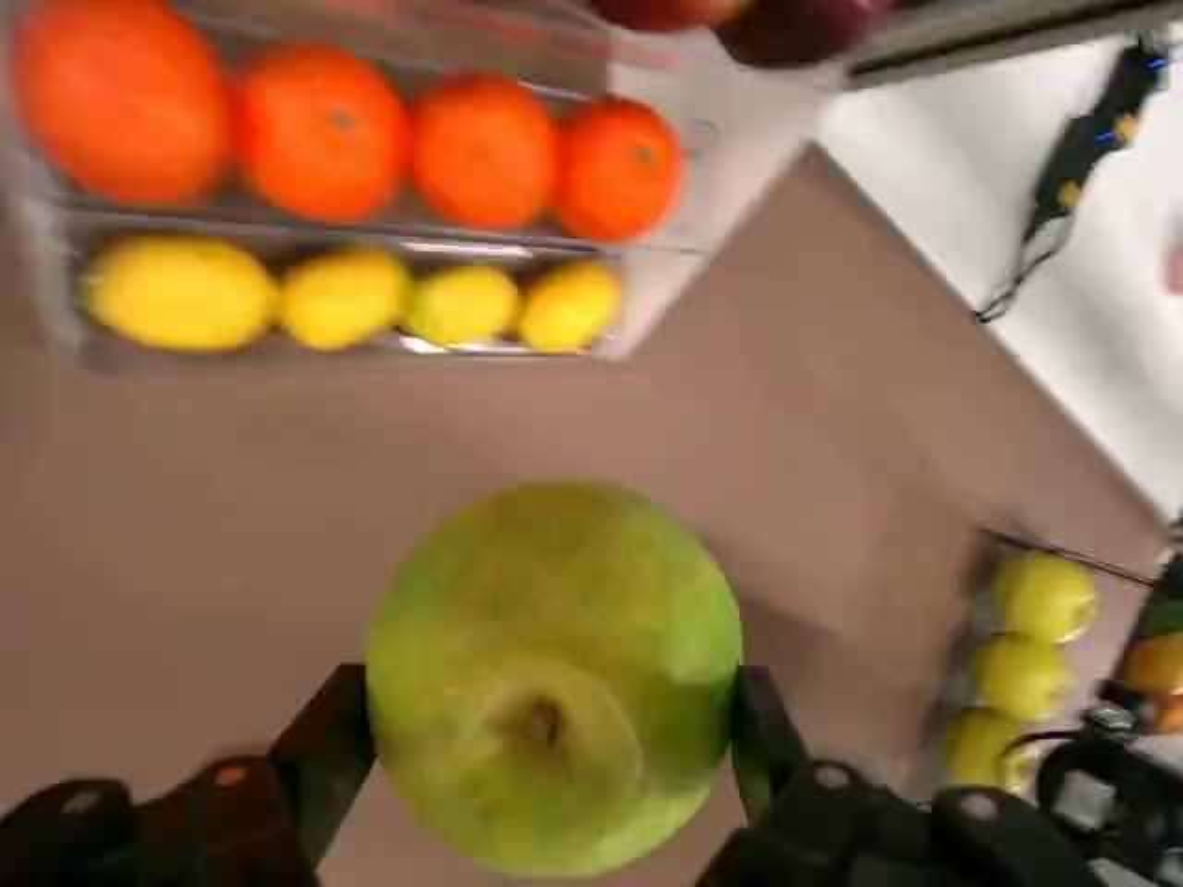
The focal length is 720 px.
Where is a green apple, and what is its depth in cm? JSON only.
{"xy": [553, 673], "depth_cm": 11.9}
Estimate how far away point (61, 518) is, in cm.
41.3
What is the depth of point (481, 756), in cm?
12.6
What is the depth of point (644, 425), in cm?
61.3
